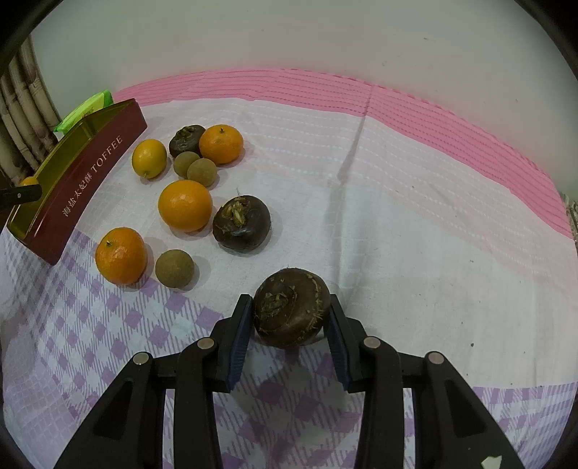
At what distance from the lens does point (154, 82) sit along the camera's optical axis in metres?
0.360

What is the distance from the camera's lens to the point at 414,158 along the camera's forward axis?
19.3cm

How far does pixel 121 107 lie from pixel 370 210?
1.191ft

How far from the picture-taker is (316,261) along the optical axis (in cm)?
13.9

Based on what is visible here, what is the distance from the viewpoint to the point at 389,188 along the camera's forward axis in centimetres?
16.9

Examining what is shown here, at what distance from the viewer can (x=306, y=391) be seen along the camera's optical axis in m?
0.100

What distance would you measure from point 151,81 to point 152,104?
0.214 m

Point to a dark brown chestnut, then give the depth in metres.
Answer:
(292, 307), 0.098 metres

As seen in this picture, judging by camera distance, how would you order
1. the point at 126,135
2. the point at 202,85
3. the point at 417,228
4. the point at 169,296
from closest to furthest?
the point at 169,296
the point at 417,228
the point at 126,135
the point at 202,85

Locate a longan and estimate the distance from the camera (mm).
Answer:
(174, 268), 118 mm

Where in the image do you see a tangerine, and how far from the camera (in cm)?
(120, 255), 11.0 cm

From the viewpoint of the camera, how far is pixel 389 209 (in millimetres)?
158

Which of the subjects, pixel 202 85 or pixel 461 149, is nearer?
pixel 461 149

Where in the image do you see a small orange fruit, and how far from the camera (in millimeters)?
[149,158], 161 millimeters

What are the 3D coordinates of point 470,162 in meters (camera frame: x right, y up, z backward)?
(0.238, 0.107, -0.202)

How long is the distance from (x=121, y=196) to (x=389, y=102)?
360 mm

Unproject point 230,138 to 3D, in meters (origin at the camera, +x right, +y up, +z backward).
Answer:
(-0.048, 0.089, -0.168)

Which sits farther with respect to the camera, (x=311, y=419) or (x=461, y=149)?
(x=461, y=149)

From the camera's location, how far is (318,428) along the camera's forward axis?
8.8cm

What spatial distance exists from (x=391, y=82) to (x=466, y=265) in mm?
322

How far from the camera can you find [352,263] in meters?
0.138
